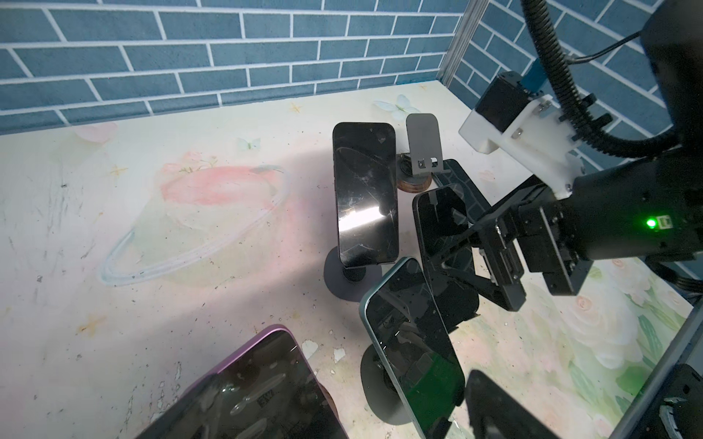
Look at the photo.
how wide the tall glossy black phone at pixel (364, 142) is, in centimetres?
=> 6.9 centimetres
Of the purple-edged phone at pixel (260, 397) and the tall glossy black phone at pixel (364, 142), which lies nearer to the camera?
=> The purple-edged phone
